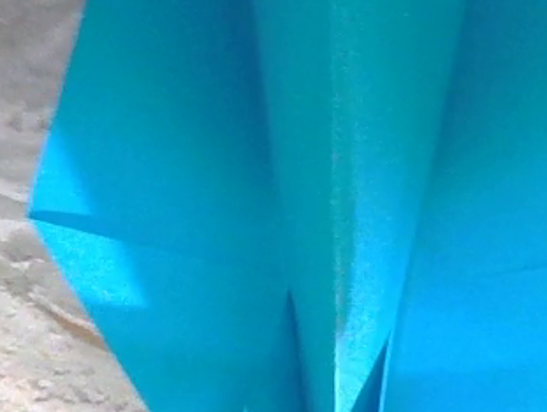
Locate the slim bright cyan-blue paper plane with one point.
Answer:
(350,178)

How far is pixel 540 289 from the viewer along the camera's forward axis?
120 mm

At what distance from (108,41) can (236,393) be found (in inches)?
2.47

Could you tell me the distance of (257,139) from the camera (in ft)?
0.389

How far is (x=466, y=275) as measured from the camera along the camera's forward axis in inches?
4.84

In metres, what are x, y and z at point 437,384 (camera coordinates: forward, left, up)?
(0.126, -0.031, -0.034)

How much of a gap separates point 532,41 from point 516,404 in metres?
0.067

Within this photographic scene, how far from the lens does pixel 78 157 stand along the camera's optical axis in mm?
116

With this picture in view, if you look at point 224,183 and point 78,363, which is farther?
point 78,363

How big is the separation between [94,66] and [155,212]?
25 mm

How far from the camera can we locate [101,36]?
115mm

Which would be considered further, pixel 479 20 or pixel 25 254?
pixel 25 254

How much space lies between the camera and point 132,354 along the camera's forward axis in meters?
0.121

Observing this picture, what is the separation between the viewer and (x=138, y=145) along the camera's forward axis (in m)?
0.117

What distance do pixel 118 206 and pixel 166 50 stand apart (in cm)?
2.7

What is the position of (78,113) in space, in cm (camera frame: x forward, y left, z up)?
(11.5, 3.0, 1.4)

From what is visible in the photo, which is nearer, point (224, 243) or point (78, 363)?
point (224, 243)

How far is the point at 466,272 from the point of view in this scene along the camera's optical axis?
0.403 feet
